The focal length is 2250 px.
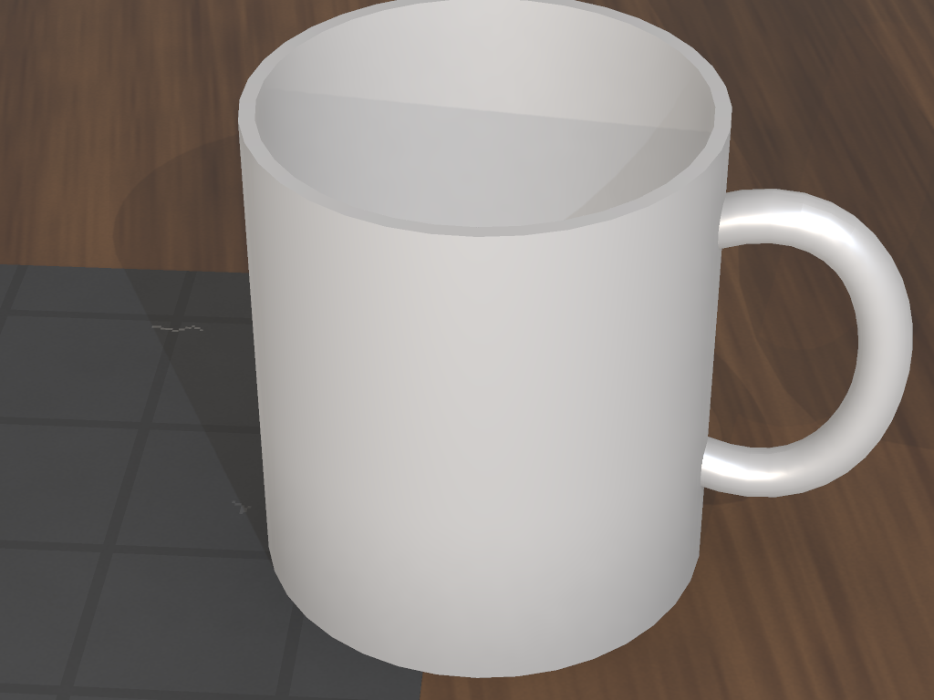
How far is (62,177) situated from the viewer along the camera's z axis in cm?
58.1

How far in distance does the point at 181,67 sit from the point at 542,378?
269mm

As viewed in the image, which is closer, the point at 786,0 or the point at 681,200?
the point at 681,200

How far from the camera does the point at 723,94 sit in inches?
16.14

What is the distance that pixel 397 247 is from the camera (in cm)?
37.6

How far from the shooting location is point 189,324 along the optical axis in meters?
0.526

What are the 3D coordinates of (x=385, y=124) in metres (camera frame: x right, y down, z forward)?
(-0.016, -0.045, 0.452)

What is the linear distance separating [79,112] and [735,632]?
0.259 m

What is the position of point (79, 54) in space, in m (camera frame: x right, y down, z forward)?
(-0.109, -0.083, 0.635)

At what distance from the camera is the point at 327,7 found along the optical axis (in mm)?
658

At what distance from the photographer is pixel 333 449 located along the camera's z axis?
1.345ft

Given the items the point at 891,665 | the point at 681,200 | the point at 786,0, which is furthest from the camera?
the point at 786,0

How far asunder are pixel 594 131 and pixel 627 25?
0.027 m

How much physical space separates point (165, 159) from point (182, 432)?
4.65 inches

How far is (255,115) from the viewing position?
0.407m

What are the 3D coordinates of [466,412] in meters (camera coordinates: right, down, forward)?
(0.000, 0.011, 0.393)

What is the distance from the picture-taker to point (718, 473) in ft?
1.441

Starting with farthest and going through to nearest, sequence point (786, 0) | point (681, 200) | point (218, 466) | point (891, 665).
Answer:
point (786, 0)
point (218, 466)
point (891, 665)
point (681, 200)

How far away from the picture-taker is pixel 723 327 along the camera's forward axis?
525 mm

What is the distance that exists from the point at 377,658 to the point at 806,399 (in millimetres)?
125

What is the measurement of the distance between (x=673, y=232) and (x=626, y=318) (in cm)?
1.7

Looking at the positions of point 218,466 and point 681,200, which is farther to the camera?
point 218,466

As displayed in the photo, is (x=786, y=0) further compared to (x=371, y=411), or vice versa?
(x=786, y=0)
